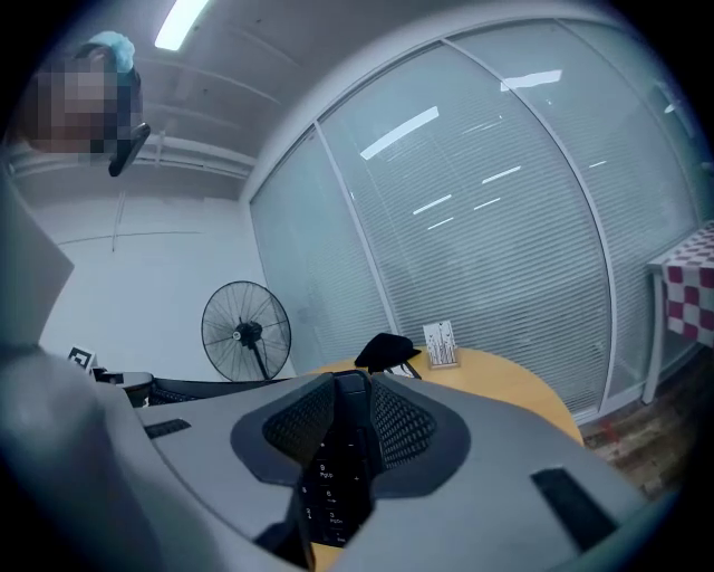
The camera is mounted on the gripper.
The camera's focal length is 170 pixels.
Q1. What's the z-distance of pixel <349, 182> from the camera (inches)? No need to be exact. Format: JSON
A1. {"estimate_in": 35}

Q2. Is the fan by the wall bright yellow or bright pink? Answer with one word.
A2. Black

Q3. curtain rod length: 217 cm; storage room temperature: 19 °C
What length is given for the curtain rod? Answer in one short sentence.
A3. The curtain rod is 217 cm long.

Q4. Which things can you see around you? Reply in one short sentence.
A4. I can see a fan, a keypad, a round-edged wooden table, a black cap-like item, a small white card stand, glass partitions and a checkered cloth.

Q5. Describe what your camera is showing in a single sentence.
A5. My gripper is over a wooden table in a room with glass partitions, with a person whose face is blurred at the upper left.

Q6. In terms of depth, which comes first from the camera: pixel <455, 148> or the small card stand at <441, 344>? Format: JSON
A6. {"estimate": "small card stand at <441, 344>"}

